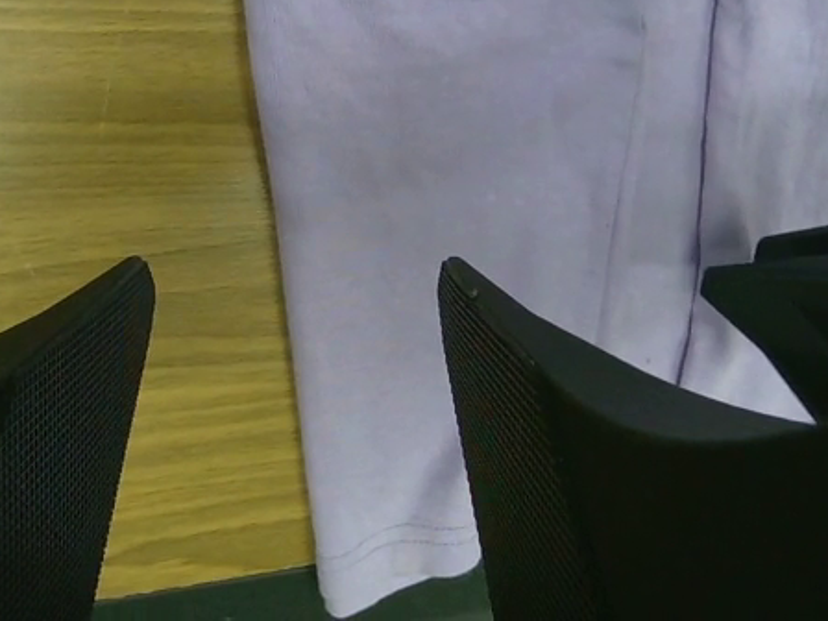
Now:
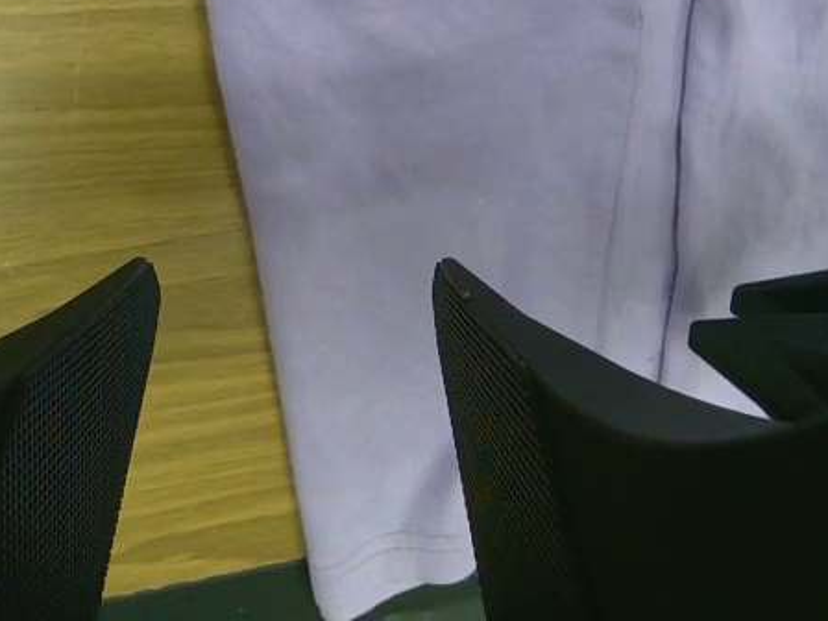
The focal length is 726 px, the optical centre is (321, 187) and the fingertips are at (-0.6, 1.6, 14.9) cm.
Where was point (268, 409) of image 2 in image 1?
[269, 416]
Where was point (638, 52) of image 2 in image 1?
[641, 60]
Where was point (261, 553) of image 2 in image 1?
[252, 561]
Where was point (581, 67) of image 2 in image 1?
[587, 72]
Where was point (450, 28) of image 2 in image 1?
[468, 31]
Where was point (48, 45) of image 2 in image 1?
[83, 61]
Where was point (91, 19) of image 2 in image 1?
[124, 39]
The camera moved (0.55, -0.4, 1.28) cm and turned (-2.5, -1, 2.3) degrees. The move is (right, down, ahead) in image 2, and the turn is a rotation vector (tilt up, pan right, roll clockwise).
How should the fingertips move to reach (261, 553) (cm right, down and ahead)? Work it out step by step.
In image 1: (252, 561)
Lens distortion: small
With the camera's turn undone = (252, 561) rotated by (2.5, 1, -2.3) degrees = (280, 523)
Parallax in y = 523 - 553 = -30 px
Pixels from centre = 523 - 187 = 336 px
Depth = (focal length × move down - pixels from centre × move ahead) / parallax = (726 × (-0.4) - 336 × 1.28) / (-30) = (-290.4 - 430.08) / (-30) = -720.48 / (-30) = 24.0 cm
Right of the camera = (x - centre x) × depth / focal length = (261 - 321) × 24.0 / 726 = -2.0 cm
Down from the camera = (y - centre y) × depth / focal length = (553 - 187) × 24.0 / 726 = 12.1 cm
From the fingertips = (right, down, depth) - fingertips = (-2.0, 12.1, 24.0) - (-0.6, 1.6, 14.9) = (-1.4, 10.5, 9.1) cm
Would closing now pinch that exact spot? no
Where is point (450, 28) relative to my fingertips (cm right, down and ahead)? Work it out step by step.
In image 1: (468, 31)
Lens distortion: too large to triangulate
Depth by eye ≈ 18.8 cm
Right of the camera = (x - centre x) × depth / focal length = (450 - 321) × 18.8 / 726 = 3.3 cm
Down from the camera = (y - centre y) × depth / focal length = (28 - 187) × 18.8 / 726 = -4.1 cm
From the fingertips = (right, down, depth) - fingertips = (3.3, -4.1, 18.8) - (-0.6, 1.6, 14.9) = (3.9, -5.7, 3.9) cm
Would closing now pinch that exact spot? no
